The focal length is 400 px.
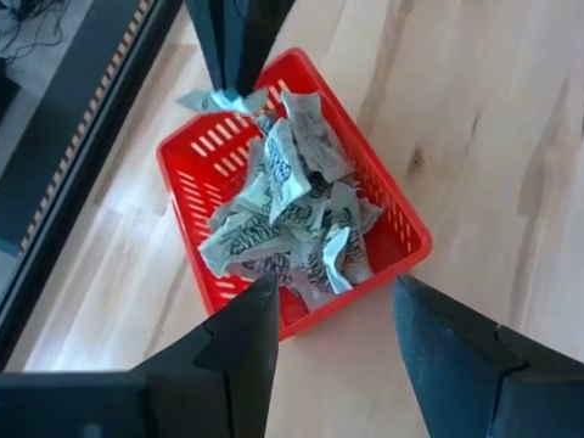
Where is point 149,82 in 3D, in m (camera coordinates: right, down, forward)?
(-0.136, -0.130, 0.378)

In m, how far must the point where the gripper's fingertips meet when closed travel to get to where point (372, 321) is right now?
0.123

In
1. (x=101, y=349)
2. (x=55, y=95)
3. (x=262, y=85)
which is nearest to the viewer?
(x=262, y=85)

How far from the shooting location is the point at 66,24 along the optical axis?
2252 millimetres

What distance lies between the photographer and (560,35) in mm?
231

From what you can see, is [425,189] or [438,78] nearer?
[425,189]

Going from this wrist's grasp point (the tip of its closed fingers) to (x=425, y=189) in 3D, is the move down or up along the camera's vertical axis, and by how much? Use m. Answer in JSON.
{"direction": "up", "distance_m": 0.038}

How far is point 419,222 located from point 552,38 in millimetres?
162

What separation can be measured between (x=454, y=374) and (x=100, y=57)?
2321 millimetres

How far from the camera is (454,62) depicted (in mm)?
254

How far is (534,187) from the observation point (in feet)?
0.685

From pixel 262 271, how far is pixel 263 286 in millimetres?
129

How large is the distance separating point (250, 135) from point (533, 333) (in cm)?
20.3

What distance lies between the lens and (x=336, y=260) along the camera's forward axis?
16.9 cm

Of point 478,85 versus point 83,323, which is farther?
point 83,323

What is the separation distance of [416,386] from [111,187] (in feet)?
1.076

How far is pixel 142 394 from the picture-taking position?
0.115ft

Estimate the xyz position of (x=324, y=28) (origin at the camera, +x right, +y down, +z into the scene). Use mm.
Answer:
(25, -150, 310)

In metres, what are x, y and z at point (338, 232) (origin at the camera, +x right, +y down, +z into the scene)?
(0.021, 0.006, 0.179)

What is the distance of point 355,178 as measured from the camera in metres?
0.241

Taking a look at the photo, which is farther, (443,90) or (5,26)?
(5,26)

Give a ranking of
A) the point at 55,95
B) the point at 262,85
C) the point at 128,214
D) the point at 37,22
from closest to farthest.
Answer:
1. the point at 262,85
2. the point at 128,214
3. the point at 55,95
4. the point at 37,22

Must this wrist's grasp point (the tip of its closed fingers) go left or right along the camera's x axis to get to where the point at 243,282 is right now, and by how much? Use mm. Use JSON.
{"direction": "left", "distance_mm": 42}

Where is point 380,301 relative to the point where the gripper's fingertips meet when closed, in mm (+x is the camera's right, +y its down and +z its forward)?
(38, 27, 114)

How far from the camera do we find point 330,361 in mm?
223

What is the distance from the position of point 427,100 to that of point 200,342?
0.767 feet

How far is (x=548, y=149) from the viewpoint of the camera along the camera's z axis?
0.698 ft
